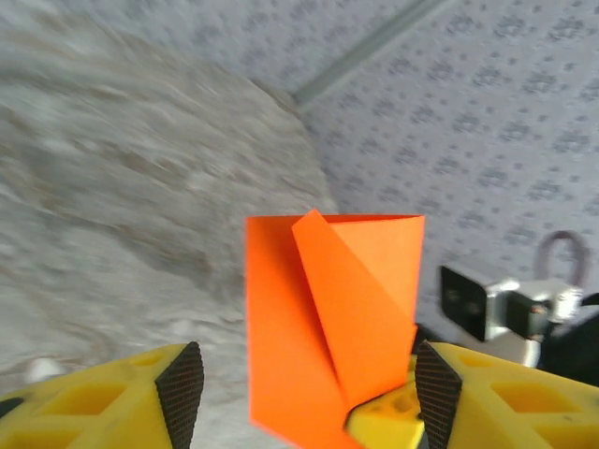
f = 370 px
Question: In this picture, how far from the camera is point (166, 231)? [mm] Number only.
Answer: 438

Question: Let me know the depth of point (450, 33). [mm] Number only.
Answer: 698

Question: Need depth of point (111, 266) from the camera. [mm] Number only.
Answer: 371

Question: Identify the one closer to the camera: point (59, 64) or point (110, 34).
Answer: point (59, 64)

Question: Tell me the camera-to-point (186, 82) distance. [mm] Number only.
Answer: 574

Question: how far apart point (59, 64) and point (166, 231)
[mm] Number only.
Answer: 224

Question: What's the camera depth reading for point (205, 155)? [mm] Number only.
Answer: 542

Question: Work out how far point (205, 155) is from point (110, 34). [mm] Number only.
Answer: 200

